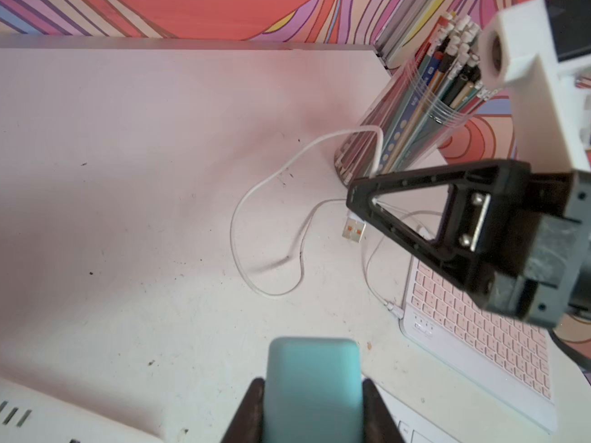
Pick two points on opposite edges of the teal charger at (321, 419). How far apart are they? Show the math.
Actual size ~ 2.6 cm
Edge pixels: (263, 419), (363, 419)
Apparent size = 363 - 263 = 100 px
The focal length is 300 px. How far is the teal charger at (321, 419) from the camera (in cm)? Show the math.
Distance = focal length * actual size / apparent size = 300 * 2.6 / 100 = 7.8 cm
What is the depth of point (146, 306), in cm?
23.8
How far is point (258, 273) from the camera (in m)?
0.289
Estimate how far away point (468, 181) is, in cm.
16.2
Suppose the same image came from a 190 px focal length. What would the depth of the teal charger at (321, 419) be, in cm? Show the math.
Distance = focal length * actual size / apparent size = 190 * 2.6 / 100 = 4.9 cm
